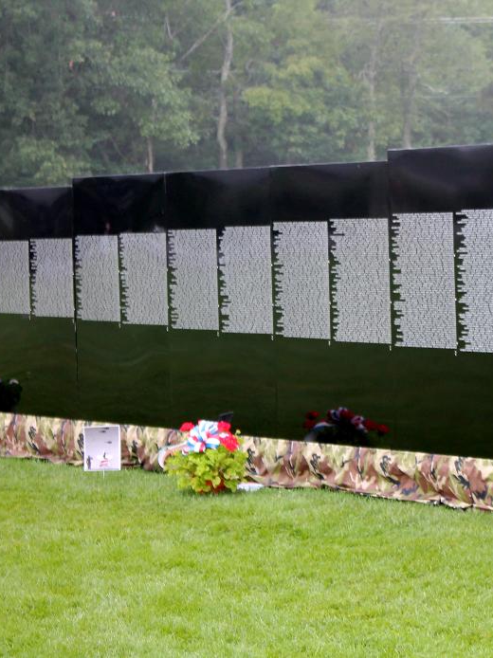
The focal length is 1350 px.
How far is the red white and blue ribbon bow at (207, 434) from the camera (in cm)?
918.0
